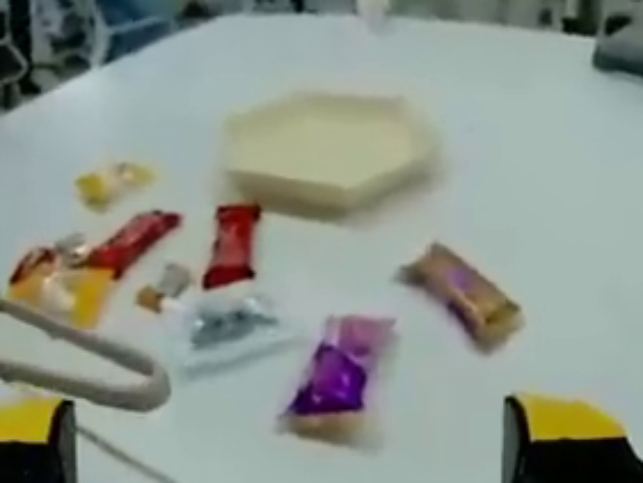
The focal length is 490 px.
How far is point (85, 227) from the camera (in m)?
0.403
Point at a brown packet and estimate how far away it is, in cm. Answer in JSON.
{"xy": [477, 303], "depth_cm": 26.8}
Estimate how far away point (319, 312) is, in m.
0.297
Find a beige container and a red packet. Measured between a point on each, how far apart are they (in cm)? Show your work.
Beige container: at (310, 154), depth ≈ 47.7 cm
Red packet: at (232, 250), depth ≈ 33.8 cm
Gap across the image ≈ 9.6 cm
Depth gap = 47.7 − 33.8 = 13.9 cm
Total distance = √(gap across the image² + depth gap²) = √(9.6² + 13.9²) = 16.9 cm
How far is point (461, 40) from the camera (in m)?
0.871
